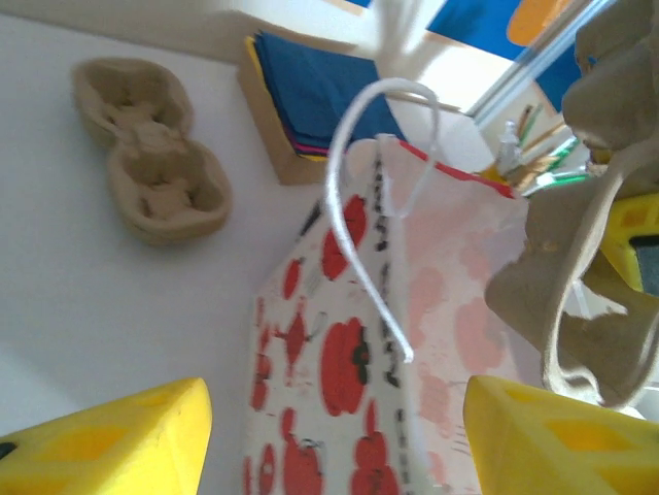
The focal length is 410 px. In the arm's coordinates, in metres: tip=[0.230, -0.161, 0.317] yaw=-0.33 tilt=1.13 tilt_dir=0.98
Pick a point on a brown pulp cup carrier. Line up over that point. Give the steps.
Brown pulp cup carrier: at (170, 188)
Spot straight below the gripper: (157, 492)
Offset right in the image ≈ -0.053 m (measured in the arm's xy plane; from this camera angle, the point appears right of the landing spot)
Offset up in the image ≈ 0.268 m
Image right, in the arm's axes = (cos(yaw), sin(yaw)) = (cos(-0.33), sin(-0.33)) = (0.946, -0.324)
Image up, in the arm's axes = (-sin(yaw), cos(yaw)) = (0.324, 0.946)
Move = offset right × image right + offset up × image up = -0.053 × (0.946, -0.324) + 0.268 × (0.324, 0.946) = (0.037, 0.271) m
Goal = tip + move = (0.230, -0.161) + (0.037, 0.271) = (0.267, 0.110) m
Distance to move = √(0.037² + 0.271²) = 0.274 m
Lined up to begin with (within 0.02 m)? 0.274 ≥ 0.02, so no
